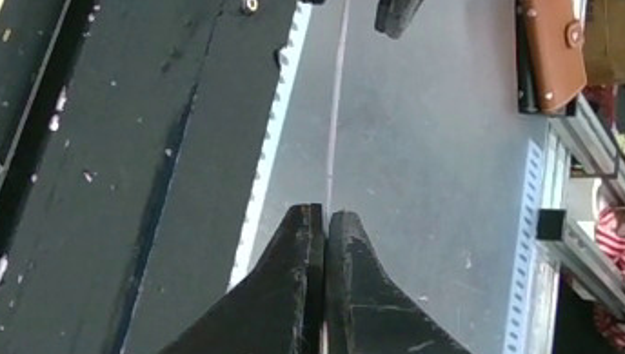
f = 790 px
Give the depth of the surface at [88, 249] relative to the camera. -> 307 millimetres.
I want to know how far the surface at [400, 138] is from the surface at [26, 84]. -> 275 millimetres.
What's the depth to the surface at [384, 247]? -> 497 millimetres.
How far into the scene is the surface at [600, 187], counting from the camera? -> 854 millimetres.
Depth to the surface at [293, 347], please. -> 83 millimetres.
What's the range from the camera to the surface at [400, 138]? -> 511 millimetres.
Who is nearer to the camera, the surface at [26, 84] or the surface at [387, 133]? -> The surface at [26, 84].
